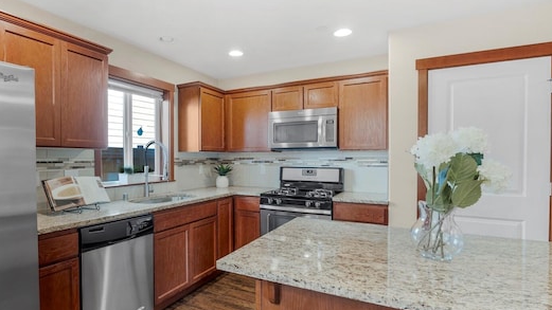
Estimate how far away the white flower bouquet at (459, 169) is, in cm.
100.8
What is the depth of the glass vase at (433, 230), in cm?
110.7
